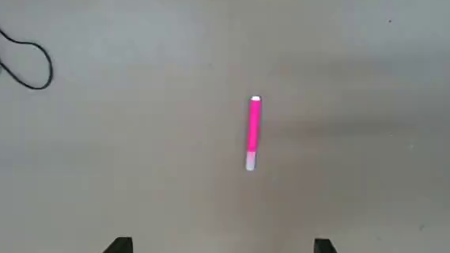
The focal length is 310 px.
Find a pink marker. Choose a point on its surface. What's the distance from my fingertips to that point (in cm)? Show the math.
Where the fingertips would meet: pixel (225, 243), depth ≈ 15.6 cm
Pink marker: pixel (255, 103), depth ≈ 52.4 cm
Ahead = object depth − fingertip depth = 52.4 − 15.6 = 36.8 cm
Right of the fingertips ≈ 3.1 cm
Down from the fingertips ≈ -11.8 cm
Distance = √(ahead² + right² + down²) = √(36.8² + 3.1² + (-11.8)²) = 38.8 cm
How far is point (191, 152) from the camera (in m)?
0.558
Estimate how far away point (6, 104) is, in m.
0.532
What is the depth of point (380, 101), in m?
0.529
